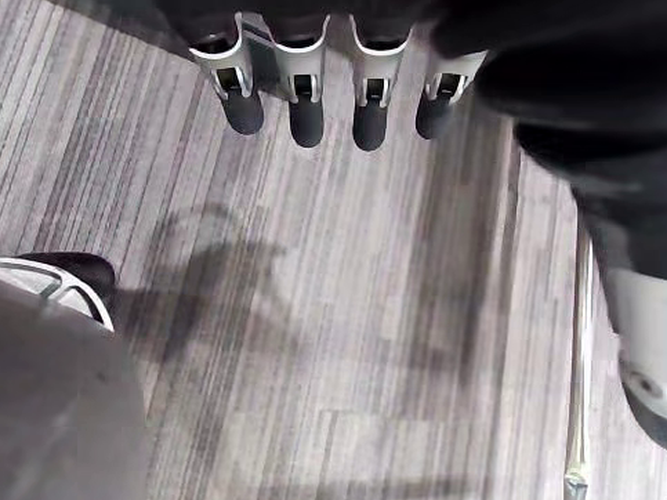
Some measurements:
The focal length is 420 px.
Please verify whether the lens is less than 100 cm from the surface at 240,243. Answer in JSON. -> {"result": true}
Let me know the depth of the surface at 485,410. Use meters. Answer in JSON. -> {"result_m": 0.755}
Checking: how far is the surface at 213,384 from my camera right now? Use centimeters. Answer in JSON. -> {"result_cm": 57.8}
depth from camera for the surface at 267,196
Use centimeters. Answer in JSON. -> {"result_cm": 61.4}
